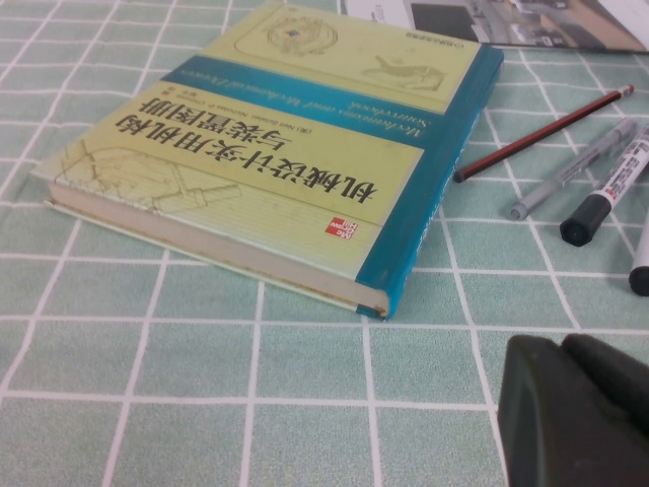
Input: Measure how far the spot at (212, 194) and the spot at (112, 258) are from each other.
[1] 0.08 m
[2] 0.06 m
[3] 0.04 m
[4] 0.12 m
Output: 2
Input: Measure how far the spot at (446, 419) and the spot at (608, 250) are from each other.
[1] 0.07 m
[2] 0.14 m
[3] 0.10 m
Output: 2
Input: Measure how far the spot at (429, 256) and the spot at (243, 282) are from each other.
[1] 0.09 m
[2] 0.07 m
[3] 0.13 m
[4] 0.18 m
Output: 1
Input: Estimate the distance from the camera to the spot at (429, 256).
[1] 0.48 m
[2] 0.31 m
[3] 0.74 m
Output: 2
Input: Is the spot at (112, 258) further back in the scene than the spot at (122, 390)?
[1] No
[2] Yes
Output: 2
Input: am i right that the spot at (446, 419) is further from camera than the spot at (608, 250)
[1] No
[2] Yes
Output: 1
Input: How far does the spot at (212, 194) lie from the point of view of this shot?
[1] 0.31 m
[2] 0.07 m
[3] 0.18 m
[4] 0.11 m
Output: 1
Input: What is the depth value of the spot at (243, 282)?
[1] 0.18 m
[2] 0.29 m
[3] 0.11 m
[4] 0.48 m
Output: 2
